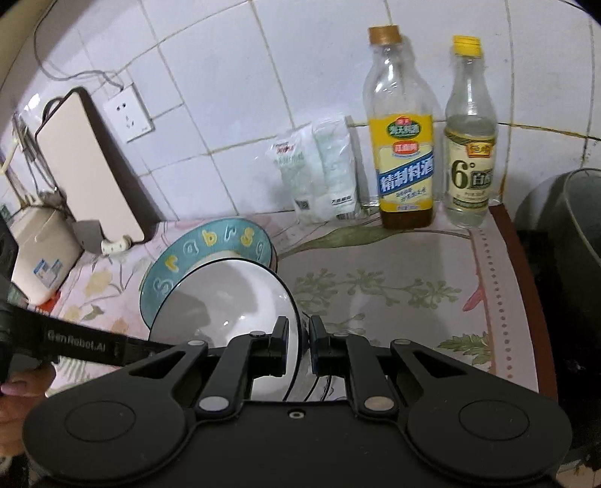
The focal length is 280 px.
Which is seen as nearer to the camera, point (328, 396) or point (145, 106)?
point (328, 396)

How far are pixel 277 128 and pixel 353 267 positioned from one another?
21.6cm

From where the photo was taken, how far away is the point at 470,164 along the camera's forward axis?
0.26 metres

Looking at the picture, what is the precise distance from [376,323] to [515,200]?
30.6cm

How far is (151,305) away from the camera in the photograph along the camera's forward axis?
340 mm

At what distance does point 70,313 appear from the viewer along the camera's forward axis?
0.46m

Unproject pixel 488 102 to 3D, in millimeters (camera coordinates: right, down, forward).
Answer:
(208, -172, 214)

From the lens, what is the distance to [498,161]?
0.30m

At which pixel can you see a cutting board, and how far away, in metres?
(90, 169), 0.434 metres

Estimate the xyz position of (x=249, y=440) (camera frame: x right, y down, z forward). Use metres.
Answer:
(-0.009, 0.035, 0.046)

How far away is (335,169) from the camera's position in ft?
1.15

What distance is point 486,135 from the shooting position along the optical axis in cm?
23.3

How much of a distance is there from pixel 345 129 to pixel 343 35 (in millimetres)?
124

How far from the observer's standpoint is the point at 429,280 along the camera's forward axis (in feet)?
0.97

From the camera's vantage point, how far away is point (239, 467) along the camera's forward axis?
0.129 feet

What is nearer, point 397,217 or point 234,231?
point 397,217

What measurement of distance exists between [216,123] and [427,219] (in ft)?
1.08

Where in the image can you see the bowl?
(233, 297)

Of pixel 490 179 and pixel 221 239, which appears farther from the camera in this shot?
pixel 221 239

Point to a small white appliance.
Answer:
(38,255)
